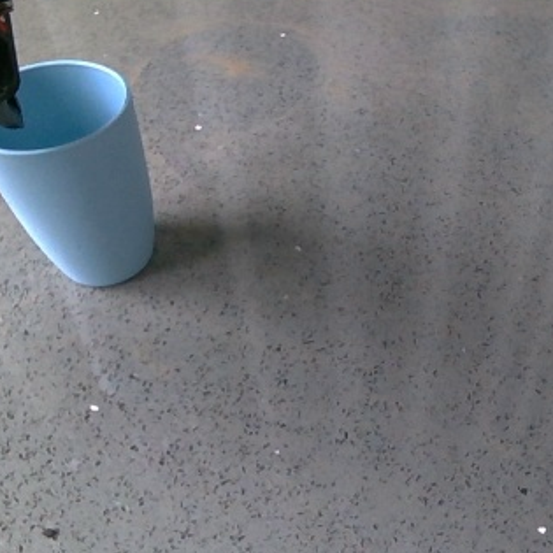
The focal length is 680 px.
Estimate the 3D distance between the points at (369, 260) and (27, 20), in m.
0.428
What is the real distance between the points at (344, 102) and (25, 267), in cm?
25.6
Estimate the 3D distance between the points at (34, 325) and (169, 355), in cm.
8.2
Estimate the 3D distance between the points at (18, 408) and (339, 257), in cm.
19.3
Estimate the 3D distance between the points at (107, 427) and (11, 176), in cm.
13.1
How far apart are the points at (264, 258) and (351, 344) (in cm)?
8.9
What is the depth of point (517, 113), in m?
0.521
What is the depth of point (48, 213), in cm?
34.1
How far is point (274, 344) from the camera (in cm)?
37.3
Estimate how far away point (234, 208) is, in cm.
45.0
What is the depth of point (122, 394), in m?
0.354
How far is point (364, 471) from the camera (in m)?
0.329
